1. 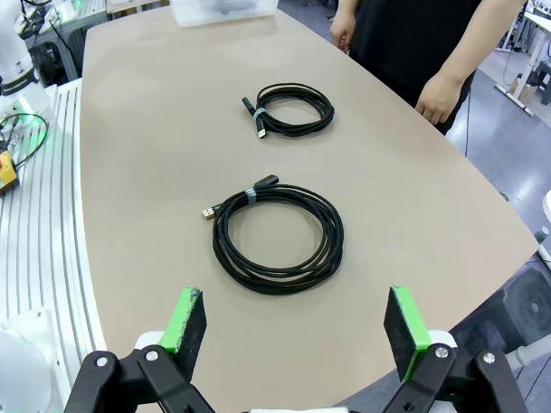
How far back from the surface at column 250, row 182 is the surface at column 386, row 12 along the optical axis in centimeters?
Just about 22.9 cm.

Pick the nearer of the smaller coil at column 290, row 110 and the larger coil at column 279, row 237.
the larger coil

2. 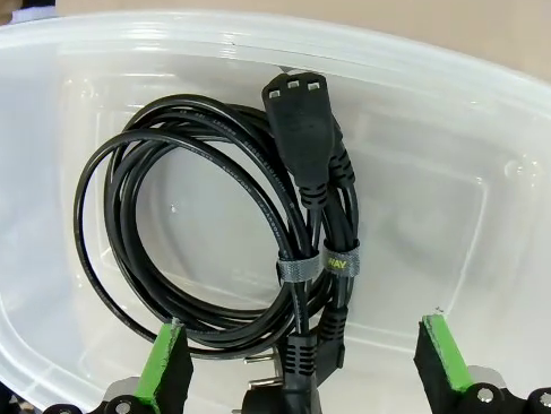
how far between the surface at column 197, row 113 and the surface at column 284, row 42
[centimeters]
Estimated: 10.2 cm.

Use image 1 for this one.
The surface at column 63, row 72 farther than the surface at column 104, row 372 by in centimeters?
209.2 cm behind.

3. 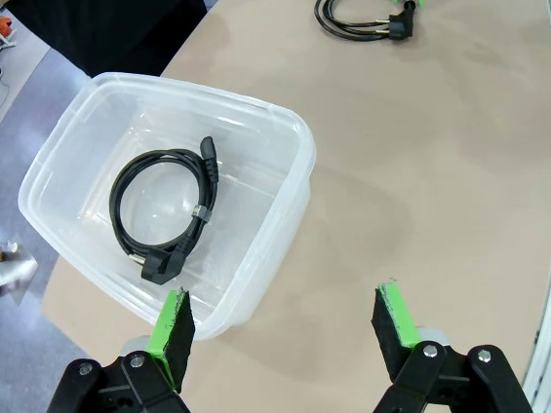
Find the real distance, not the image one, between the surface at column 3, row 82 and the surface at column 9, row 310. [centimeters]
About 245.0 cm.

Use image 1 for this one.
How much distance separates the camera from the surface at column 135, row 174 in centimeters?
Maybe 45.0 cm.

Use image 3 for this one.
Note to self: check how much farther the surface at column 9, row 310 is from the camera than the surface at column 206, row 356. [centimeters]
About 123.8 cm further away.

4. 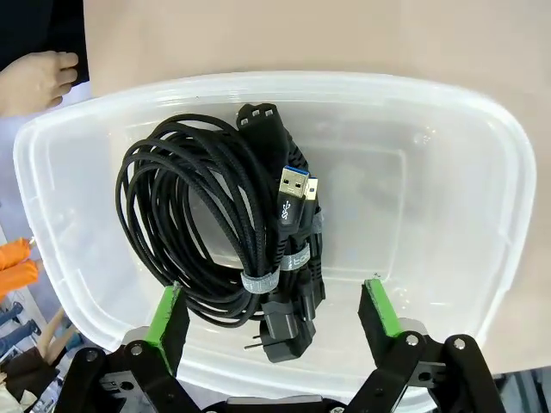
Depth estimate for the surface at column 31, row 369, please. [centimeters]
The depth is 144.0 cm.

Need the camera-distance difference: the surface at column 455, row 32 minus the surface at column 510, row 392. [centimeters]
I'd say -87.4 cm.

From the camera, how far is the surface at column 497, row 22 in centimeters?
Roughly 15.8 cm from the viewpoint.

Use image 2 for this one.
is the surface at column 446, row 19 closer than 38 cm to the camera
yes

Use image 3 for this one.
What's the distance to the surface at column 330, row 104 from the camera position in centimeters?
Estimated at 43.2 cm.

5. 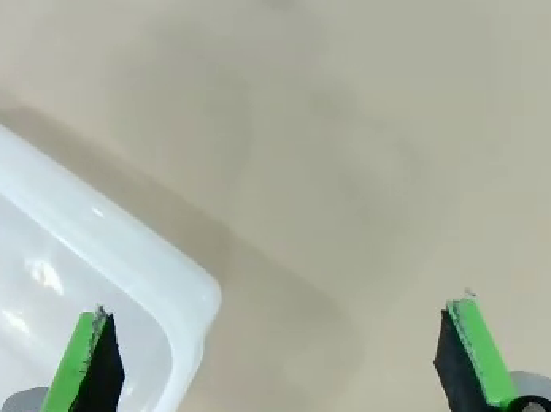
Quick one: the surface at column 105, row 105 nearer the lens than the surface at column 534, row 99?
no

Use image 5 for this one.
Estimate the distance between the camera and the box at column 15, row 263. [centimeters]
Maybe 46.5 cm.

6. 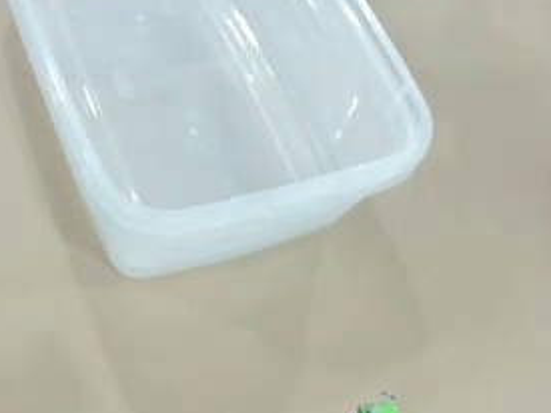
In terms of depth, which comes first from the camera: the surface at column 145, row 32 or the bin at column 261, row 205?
the bin at column 261, row 205

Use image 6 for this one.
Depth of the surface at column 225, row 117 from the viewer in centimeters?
Approximately 52.9 cm.

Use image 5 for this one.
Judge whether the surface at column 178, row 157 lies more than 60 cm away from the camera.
no

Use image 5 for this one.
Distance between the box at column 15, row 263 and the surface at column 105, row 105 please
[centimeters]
roughly 16.5 cm

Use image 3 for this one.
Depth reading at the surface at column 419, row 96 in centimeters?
Somewhere near 40.5 cm.

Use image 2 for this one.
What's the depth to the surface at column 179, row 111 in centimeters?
Roughly 20.5 cm.

